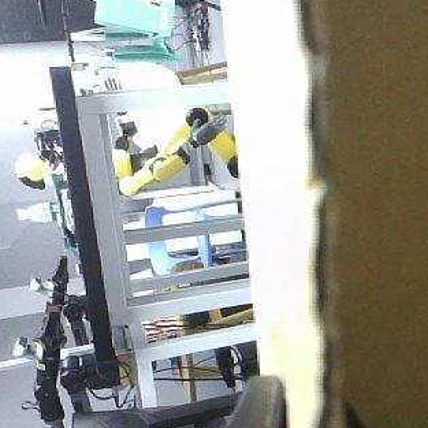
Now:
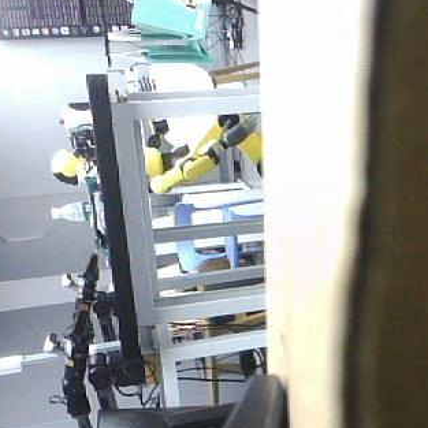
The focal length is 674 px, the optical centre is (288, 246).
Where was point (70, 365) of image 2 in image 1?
[42, 369]
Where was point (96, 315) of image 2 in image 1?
[67, 319]
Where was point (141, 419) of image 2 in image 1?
[117, 420]
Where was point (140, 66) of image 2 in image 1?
[105, 70]
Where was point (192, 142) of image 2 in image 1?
[160, 143]
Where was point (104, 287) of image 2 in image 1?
[75, 291]
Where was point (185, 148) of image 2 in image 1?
[154, 149]
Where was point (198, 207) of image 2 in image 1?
[169, 209]
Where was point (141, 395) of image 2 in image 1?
[117, 398]
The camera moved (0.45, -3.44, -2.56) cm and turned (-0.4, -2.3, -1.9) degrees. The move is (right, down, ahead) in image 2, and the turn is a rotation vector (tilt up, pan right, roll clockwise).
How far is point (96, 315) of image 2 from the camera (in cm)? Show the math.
Match in image 1: (67, 319)
Lens distortion: small
Corrected for the turn = (67, 319) rotated by (0.4, 2.3, 1.9) degrees = (95, 307)
Shift in y = 307 − 315 = -8 px, too small to triangulate
Depth by eye ≈ 235.5 cm
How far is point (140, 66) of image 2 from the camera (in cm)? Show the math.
Match in image 1: (105, 70)
Lens distortion: small
Corrected for the turn = (105, 70) rotated by (0.4, 2.3, 1.9) degrees = (139, 61)
Shift in y = 61 − 66 = -5 px, too small to triangulate
Depth by eye ≈ 341.9 cm
